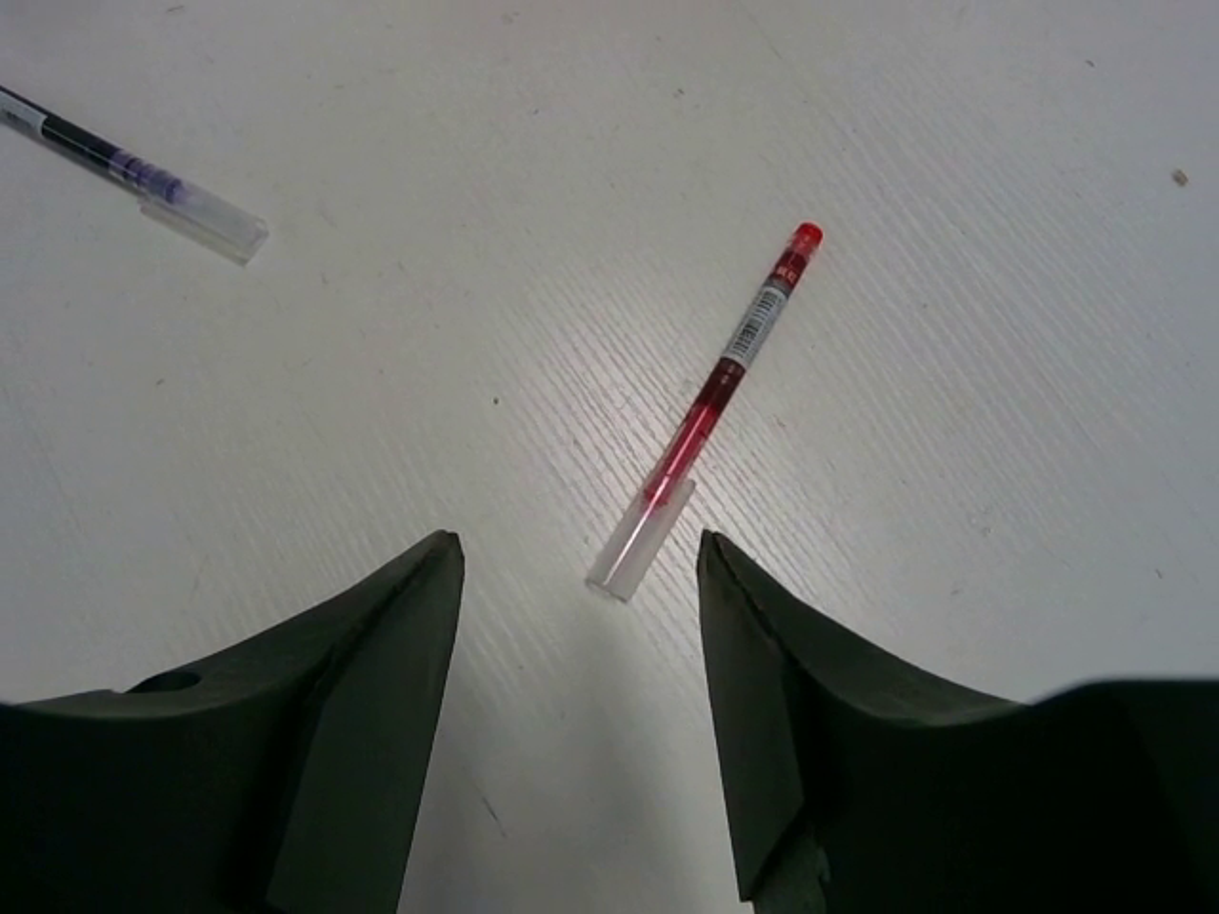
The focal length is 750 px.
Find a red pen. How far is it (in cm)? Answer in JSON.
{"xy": [650, 518], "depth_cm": 23.4}
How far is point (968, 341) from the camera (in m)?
0.253
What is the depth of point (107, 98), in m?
0.262
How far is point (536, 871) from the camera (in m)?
0.213
